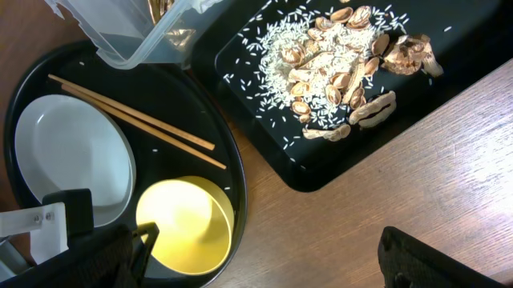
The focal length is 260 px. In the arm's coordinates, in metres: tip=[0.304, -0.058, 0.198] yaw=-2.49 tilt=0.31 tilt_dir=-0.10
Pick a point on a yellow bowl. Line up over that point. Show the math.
Yellow bowl: pixel (184, 203)
Spot straight below the gripper: (296, 136)
Error right in the picture ≈ -0.140 m
Error up in the picture ≈ -0.096 m
Picture right, in the arm's axes = (cos(yaw), sin(yaw)) = (cos(-2.49), sin(-2.49)) = (-0.795, -0.606)
Picture up, in the arm's axes = (-sin(yaw), cos(yaw)) = (0.606, -0.795)
Move = error right × picture right + error up × picture up = -0.140 × (-0.795, -0.606) + (-0.096) × (0.606, -0.795) = (0.053, 0.161) m
Goal = tip + move = (0.304, -0.058) + (0.053, 0.161) = (0.357, 0.103) m
Distance to move = √(0.053² + 0.161²) = 0.169 m
Lined up before moving (within 0.02 m)? 0.169 ≥ 0.02, so no
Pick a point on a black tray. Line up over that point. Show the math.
Black tray: pixel (473, 48)
Spot straight below the gripper: (296, 136)
Error right in the picture ≈ 0.154 m
Error up in the picture ≈ 0.090 m
Picture right, in the arm's axes = (cos(yaw), sin(yaw)) = (cos(-2.49), sin(-2.49)) = (-0.795, -0.606)
Picture up, in the arm's axes = (-sin(yaw), cos(yaw)) = (0.606, -0.795)
Move = error right × picture right + error up × picture up = 0.154 × (-0.795, -0.606) + 0.090 × (0.606, -0.795) = (-0.068, -0.165) m
Goal = tip + move = (0.304, -0.058) + (-0.068, -0.165) = (0.236, -0.223) m
Distance to move = √((-0.068)² + (-0.165)²) = 0.178 m
Lined up before moving (within 0.02 m)? 0.178 ≥ 0.02, so no
